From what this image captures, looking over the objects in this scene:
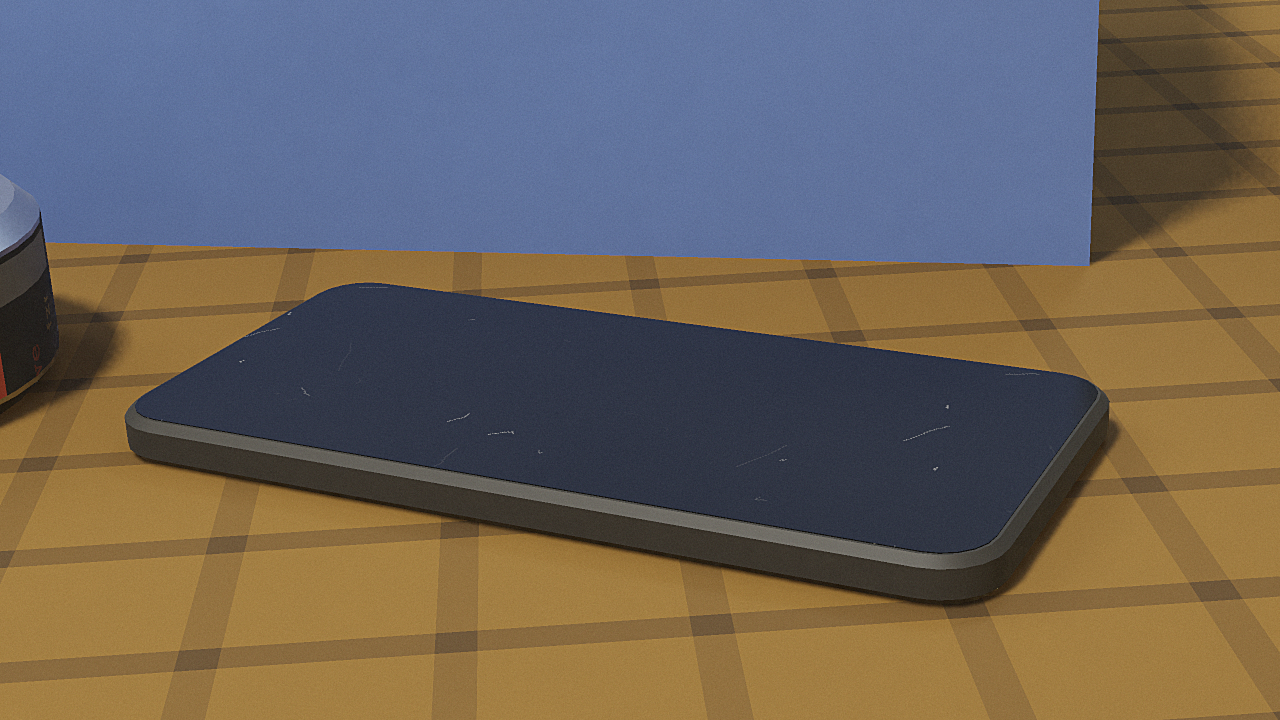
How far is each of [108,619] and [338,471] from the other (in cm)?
4.8

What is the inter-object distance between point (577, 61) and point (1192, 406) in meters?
0.15

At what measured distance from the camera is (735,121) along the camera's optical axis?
1.476 ft

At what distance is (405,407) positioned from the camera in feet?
1.22

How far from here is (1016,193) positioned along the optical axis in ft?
1.46

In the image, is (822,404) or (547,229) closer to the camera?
(822,404)

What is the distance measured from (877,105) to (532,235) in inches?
3.15

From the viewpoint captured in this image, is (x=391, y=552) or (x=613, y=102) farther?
(x=613, y=102)

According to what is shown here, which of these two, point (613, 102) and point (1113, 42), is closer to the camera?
point (613, 102)

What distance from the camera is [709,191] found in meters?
0.46

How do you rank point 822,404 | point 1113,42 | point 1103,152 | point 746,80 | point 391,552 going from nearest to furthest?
point 391,552 < point 822,404 < point 746,80 < point 1103,152 < point 1113,42

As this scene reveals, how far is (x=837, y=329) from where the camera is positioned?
1.376 ft

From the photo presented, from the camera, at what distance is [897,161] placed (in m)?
0.45

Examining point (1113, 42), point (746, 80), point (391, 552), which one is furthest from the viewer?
point (1113, 42)

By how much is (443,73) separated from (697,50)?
0.180 feet

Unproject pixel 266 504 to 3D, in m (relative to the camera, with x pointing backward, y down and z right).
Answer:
(-0.356, 0.024, -0.061)

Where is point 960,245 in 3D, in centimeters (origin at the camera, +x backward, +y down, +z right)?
(-45.1, -2.4, 6.7)

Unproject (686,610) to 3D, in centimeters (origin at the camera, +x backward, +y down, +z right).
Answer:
(-31.6, 3.7, 0.7)

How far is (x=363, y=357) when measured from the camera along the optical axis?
1.290ft

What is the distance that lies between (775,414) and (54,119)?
0.665ft

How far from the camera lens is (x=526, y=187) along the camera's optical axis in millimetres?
464

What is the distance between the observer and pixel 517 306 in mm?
415

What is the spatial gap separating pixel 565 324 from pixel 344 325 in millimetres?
42
